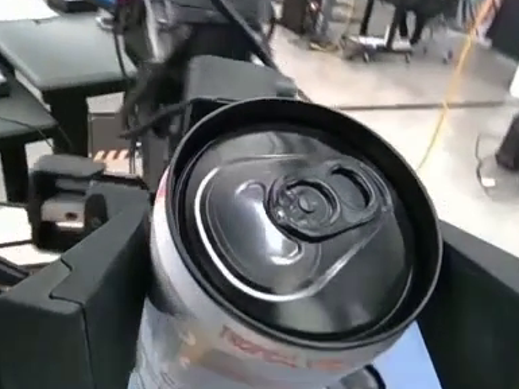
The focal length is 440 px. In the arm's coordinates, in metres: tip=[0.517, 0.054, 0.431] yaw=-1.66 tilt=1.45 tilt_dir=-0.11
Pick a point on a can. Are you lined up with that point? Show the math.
Can: at (297, 244)
Going straight down, the gripper lands at: (280, 227)
Error right in the image ≈ -0.002 m
Error up in the image ≈ -0.024 m
Image right, in the arm's axes = (cos(yaw), sin(yaw)) = (cos(-1.66), sin(-1.66)) = (-0.089, -0.996)
Image up, in the arm's axes = (-sin(yaw), cos(yaw)) = (0.996, -0.089)
Move = error right · image right + error up · image up = -0.002 · (-0.089, -0.996) + (-0.024) · (0.996, -0.089) = (-0.024, 0.004) m
Goal = tip + move = (0.517, 0.054) + (-0.024, 0.004) = (0.493, 0.058) m
Distance to move = √((-0.024)² + 0.004²) = 0.024 m
Lined up (within 0.02 m)? 0.024 ≥ 0.02, so no
